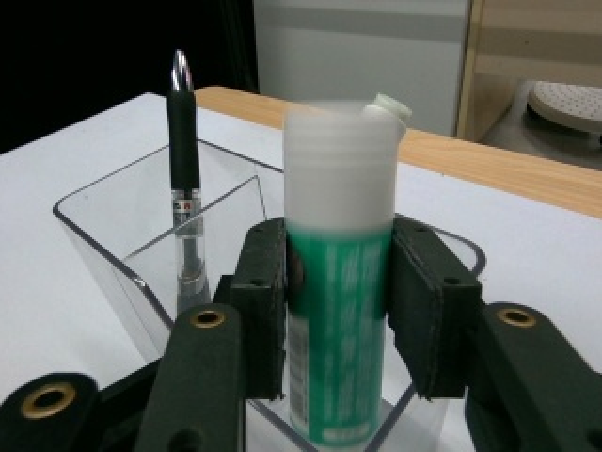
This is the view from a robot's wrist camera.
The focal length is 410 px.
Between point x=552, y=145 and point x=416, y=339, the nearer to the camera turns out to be point x=416, y=339.
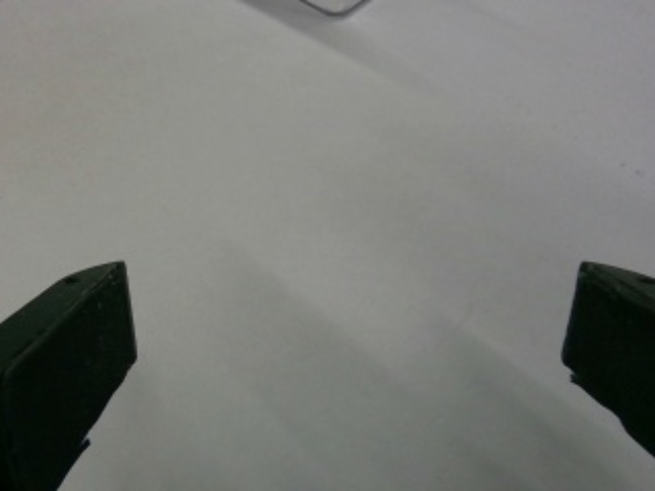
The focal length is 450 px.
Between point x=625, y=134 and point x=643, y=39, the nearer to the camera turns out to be point x=625, y=134.
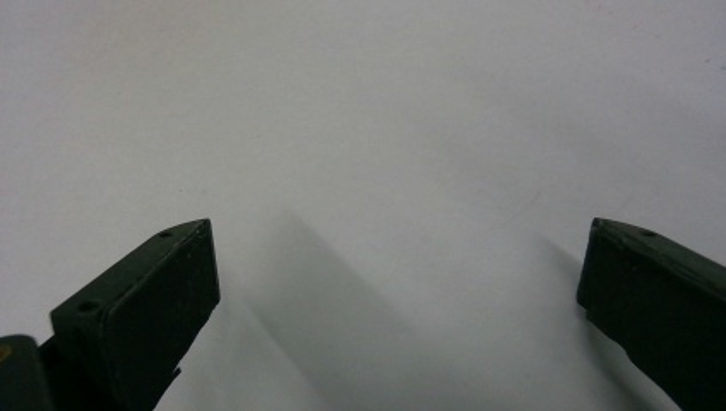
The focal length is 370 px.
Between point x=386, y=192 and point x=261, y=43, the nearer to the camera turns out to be point x=386, y=192.
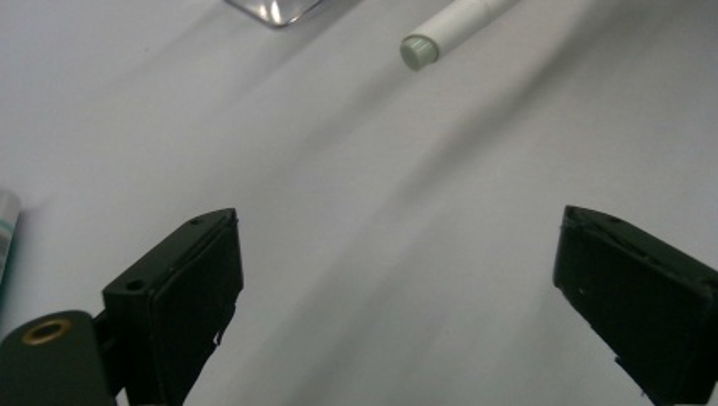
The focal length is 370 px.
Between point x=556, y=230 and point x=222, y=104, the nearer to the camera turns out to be point x=556, y=230.
